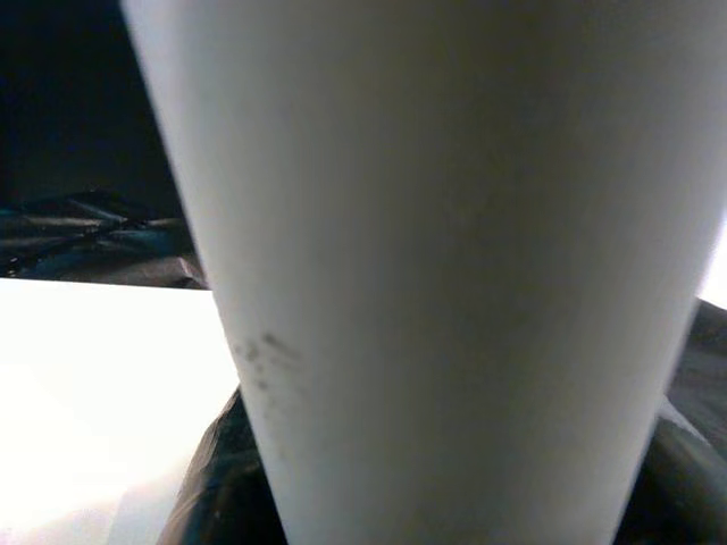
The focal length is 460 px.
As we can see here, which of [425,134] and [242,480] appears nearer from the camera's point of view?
[425,134]

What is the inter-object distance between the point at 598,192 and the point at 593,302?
1.2 cm

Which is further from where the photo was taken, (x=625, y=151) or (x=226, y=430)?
(x=226, y=430)

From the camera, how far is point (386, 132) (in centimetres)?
3.9

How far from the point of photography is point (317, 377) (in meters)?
0.051

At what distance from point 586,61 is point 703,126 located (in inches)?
0.62

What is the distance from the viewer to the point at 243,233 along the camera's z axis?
0.157 feet

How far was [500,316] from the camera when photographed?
0.147ft

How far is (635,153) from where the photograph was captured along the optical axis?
0.135 ft

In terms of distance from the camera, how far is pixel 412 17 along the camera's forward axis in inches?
1.39

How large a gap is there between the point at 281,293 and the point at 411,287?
14 millimetres

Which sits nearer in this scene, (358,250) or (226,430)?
(358,250)

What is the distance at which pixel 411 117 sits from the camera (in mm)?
38

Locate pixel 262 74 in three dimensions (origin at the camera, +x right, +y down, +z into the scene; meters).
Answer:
(-0.009, -0.017, 0.040)

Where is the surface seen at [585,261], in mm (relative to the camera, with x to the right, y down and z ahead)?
(21, -1, 44)

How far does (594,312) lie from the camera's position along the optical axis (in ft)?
0.153

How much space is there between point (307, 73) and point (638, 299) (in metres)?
0.041

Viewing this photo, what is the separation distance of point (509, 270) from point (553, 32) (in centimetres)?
2.0

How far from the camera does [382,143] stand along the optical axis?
0.129ft

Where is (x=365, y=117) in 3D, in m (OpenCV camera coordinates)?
(0.000, -0.013, 0.039)
